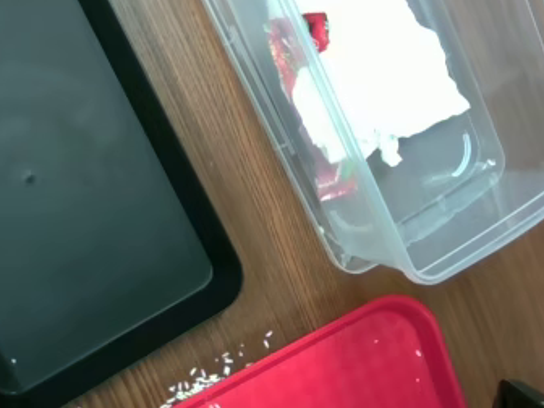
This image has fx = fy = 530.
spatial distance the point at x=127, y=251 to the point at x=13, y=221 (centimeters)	7.6
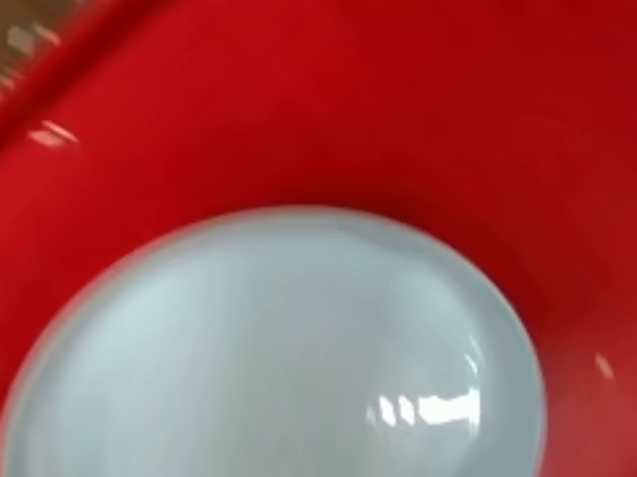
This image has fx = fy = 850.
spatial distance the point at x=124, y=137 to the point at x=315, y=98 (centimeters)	5.9
